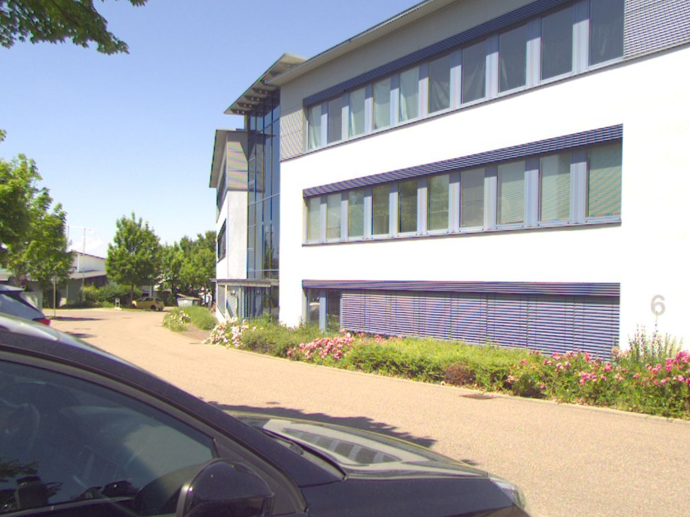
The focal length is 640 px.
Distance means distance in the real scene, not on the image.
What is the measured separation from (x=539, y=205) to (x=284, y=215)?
37.1 ft

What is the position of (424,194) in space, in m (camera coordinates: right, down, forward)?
(2.25, -1.75, 18.93)

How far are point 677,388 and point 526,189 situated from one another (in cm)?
743

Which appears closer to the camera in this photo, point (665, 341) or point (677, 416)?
point (677, 416)

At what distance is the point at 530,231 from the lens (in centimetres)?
1576

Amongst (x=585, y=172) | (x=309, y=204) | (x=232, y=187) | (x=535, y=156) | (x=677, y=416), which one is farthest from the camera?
(x=232, y=187)

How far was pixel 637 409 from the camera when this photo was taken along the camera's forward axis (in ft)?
30.9

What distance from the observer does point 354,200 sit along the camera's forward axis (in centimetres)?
2159

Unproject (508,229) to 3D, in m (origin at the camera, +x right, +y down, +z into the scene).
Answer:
(4.01, -0.67, 16.30)

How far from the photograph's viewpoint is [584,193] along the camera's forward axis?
14.9 m

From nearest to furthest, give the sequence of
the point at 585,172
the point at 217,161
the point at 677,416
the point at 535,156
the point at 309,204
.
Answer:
1. the point at 677,416
2. the point at 585,172
3. the point at 535,156
4. the point at 309,204
5. the point at 217,161

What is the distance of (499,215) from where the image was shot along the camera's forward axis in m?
16.8

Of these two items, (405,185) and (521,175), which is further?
(405,185)

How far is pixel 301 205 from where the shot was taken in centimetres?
2382

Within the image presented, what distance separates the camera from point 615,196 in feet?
47.3

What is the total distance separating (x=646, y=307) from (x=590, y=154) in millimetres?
3462

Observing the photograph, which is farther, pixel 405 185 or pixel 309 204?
pixel 309 204

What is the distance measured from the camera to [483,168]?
57.0 ft

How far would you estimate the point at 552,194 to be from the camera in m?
15.6

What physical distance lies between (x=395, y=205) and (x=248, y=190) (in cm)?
1432

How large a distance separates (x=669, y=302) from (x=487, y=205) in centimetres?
521

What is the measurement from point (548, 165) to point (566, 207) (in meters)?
1.08

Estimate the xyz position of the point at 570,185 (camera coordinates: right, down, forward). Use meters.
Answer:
(5.12, -1.58, 15.24)
